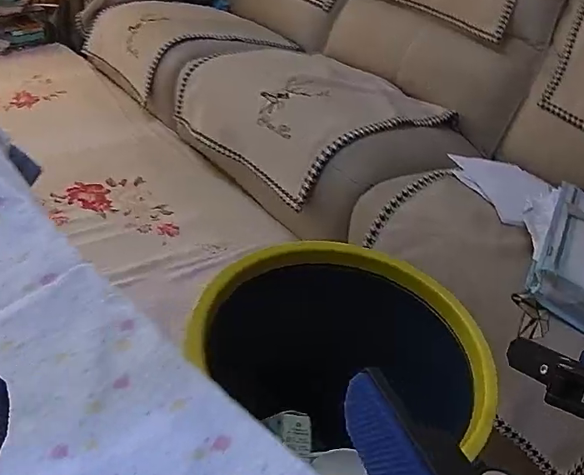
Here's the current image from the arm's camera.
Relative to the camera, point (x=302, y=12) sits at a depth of 179.8 centimetres.
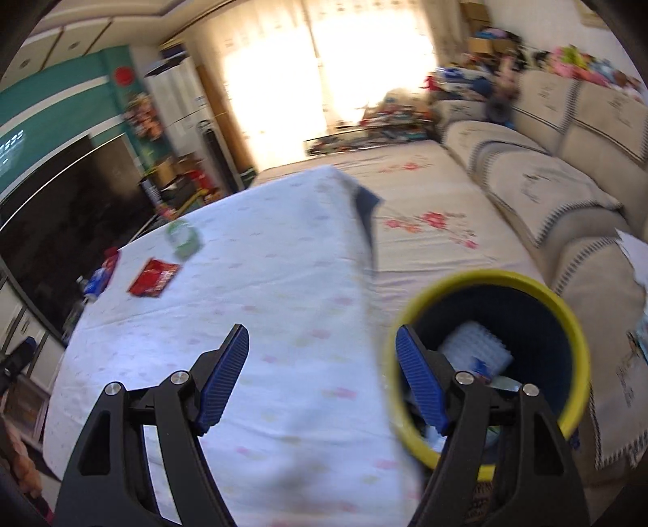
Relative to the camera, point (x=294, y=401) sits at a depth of 16.7 centimetres.
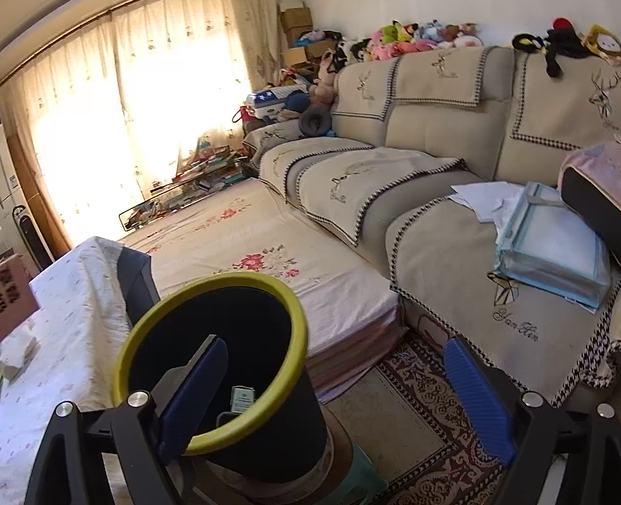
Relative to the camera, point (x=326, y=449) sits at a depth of 41.0 centimetres.
